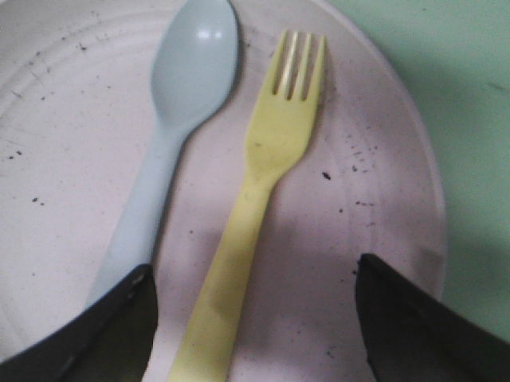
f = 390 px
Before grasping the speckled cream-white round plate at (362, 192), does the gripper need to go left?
No.
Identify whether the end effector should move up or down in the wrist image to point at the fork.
Up from the camera's view.
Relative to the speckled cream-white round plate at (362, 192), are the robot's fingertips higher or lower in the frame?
The robot's fingertips are lower in the frame.
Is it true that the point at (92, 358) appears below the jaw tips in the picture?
Yes.
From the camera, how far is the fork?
Close to 14.9 centimeters.
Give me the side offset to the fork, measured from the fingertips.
It comes to 0.8 centimeters right.
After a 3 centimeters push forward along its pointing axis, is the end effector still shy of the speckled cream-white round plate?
Yes.
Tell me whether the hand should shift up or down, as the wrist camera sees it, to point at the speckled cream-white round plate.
That's a move up.
